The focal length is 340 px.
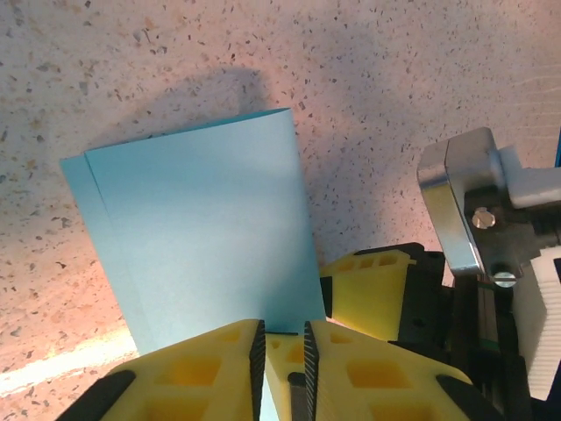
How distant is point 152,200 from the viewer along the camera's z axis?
0.425 ft

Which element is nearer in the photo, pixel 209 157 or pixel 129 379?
pixel 129 379

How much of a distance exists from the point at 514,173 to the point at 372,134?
129 mm

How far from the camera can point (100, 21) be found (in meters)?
0.117

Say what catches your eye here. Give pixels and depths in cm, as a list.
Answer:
- sheet (201, 228): 13.8 cm

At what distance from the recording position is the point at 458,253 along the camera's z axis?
10.6cm

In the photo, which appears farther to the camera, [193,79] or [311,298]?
[311,298]

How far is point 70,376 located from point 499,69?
1.314ft

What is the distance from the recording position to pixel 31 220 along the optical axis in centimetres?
11.3

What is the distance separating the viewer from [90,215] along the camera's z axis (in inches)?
4.84

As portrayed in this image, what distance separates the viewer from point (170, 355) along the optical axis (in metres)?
0.069

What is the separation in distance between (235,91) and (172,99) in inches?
1.18

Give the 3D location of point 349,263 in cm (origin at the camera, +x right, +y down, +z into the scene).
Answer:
(3.8, 3.0, 18.9)

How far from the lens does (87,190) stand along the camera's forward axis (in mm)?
121

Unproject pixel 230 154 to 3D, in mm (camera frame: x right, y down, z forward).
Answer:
(-19, -22, 135)

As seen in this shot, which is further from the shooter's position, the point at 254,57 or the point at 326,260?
the point at 326,260

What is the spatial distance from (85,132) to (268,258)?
86mm

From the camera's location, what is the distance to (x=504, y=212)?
0.095 m
